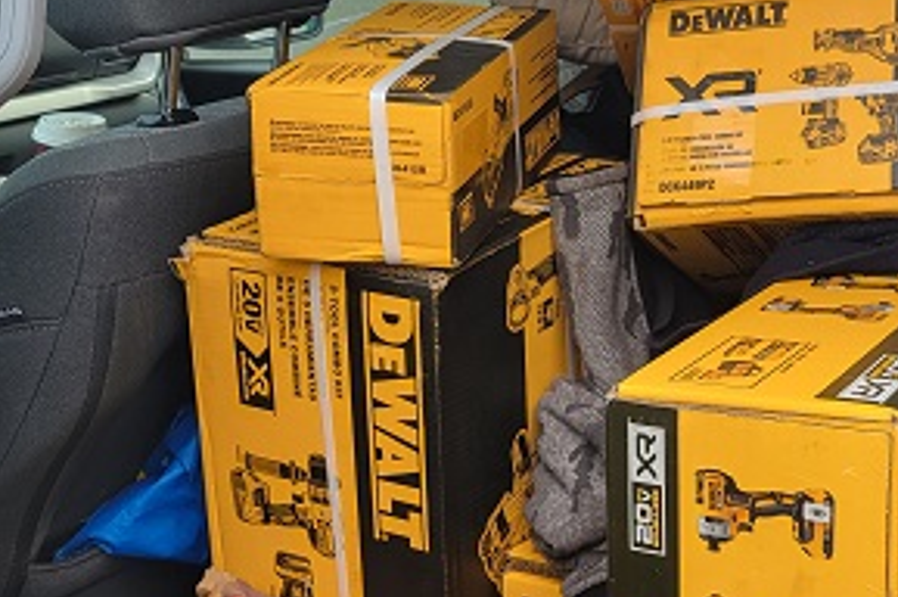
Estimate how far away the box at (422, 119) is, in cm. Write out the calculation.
Edge pixels: (250, 131), (558, 131)
Physical size ≈ 26.1 cm
Apparent size = 558 − 250 = 308 px
Focal length ≈ 1710 px
Depth = focal length × physical size ÷ apparent size = 1710 × 26.1 ÷ 308 = 144.9 cm
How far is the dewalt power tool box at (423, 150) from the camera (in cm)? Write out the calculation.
Edge pixels: (250, 132), (558, 132)
Physical size ≈ 26.2 cm
Apparent size = 558 − 250 = 308 px
Depth = focal length × physical size ÷ apparent size = 1710 × 26.2 ÷ 308 = 145.5 cm
